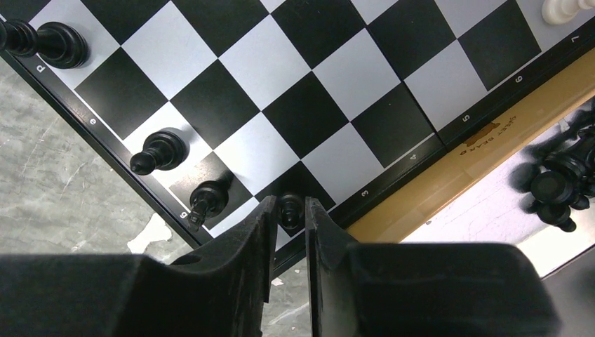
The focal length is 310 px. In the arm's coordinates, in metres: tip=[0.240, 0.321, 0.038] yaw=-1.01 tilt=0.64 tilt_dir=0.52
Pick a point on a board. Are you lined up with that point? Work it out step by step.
Board: at (321, 94)
Going straight down, the gripper lands at: (291, 199)
Gap right in the picture ≈ 0.015 m
Gap up in the picture ≈ 0.052 m
Picture right, in the arm's axes = (cos(yaw), sin(yaw)) = (cos(-1.01), sin(-1.01)) = (0.532, -0.847)
Picture up, in the arm's axes = (-sin(yaw), cos(yaw)) = (0.847, 0.532)
Move = gap right × picture right + gap up × picture up = 0.015 × (0.532, -0.847) + 0.052 × (0.847, 0.532) = (0.052, 0.015) m
Goal = tip + move = (0.240, 0.321) + (0.052, 0.015) = (0.292, 0.336) m
Distance to move = √(0.052² + 0.015²) = 0.054 m
Lined up (within 0.02 m)? 0.054 ≥ 0.02, so no
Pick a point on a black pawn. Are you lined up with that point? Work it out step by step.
Black pawn: at (56, 41)
Going straight down, the gripper lands at: (291, 199)
Gap right in the picture ≈ -0.097 m
Gap up in the picture ≈ 0.074 m
Picture right, in the arm's axes = (cos(yaw), sin(yaw)) = (cos(-1.01), sin(-1.01)) = (0.532, -0.847)
Picture up, in the arm's axes = (-sin(yaw), cos(yaw)) = (0.847, 0.532)
Move = gap right × picture right + gap up × picture up = -0.097 × (0.532, -0.847) + 0.074 × (0.847, 0.532) = (0.011, 0.122) m
Goal = tip + move = (0.240, 0.321) + (0.011, 0.122) = (0.251, 0.443) m
Distance to move = √(0.011² + 0.122²) = 0.122 m
Lined up (within 0.02 m)? 0.122 ≥ 0.02, so no
